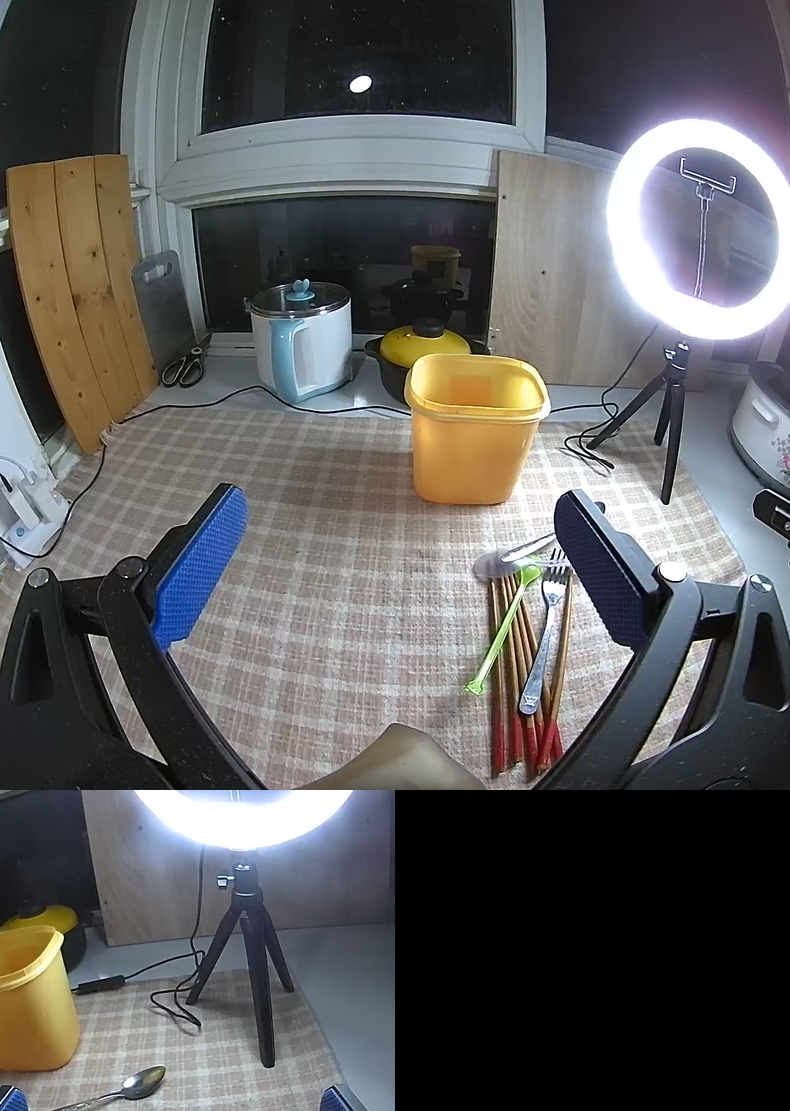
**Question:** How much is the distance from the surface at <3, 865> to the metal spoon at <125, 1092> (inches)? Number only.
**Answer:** 22.8

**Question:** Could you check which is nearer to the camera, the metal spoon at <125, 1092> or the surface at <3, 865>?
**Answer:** metal spoon at <125, 1092>

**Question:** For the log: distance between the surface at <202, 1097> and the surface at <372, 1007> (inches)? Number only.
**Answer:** 10.2

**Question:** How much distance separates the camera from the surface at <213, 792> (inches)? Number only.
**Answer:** 20.9

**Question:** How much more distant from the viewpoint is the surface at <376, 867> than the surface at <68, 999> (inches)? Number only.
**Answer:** 8.3

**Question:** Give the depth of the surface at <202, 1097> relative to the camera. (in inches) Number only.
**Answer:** 12.8

